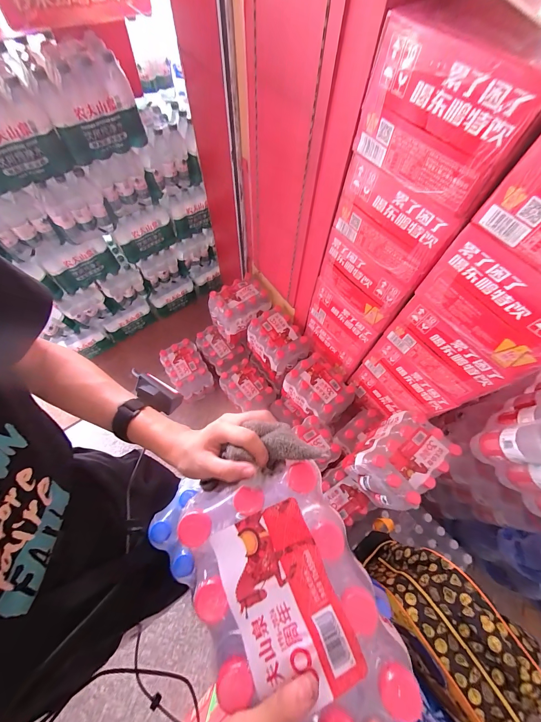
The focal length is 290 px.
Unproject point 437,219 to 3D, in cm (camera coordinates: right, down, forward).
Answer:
(30.7, -26.0, 53.1)

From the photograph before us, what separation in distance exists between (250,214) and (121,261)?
2.175ft

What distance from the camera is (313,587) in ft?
0.87

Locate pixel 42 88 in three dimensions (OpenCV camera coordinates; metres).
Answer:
(-0.599, -0.713, 0.757)

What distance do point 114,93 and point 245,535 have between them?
1143 millimetres

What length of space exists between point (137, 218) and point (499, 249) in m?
1.22

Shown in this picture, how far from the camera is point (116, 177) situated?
1.02 meters

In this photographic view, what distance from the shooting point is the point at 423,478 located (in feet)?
2.47

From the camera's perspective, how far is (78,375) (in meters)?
0.39

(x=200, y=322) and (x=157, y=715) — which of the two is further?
(x=200, y=322)

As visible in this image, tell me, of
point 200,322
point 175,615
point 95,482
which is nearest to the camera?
point 95,482

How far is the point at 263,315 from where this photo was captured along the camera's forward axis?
47.96 inches

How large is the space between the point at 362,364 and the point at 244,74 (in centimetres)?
85.8

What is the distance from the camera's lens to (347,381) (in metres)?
1.12

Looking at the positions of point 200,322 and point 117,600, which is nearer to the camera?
point 117,600

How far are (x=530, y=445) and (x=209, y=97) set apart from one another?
4.787ft

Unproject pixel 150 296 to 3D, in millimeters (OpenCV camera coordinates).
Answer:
(-645, -347, 1549)

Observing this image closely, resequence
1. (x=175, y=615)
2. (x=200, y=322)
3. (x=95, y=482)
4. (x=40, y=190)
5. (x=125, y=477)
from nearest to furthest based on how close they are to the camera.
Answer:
(x=95, y=482) < (x=125, y=477) < (x=40, y=190) < (x=175, y=615) < (x=200, y=322)

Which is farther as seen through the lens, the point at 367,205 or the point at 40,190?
the point at 40,190

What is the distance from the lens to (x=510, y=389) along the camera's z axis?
0.96 metres

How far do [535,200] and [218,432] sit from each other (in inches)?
21.10

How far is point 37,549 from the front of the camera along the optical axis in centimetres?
30.6

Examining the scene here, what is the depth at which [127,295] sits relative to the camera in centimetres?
140.0
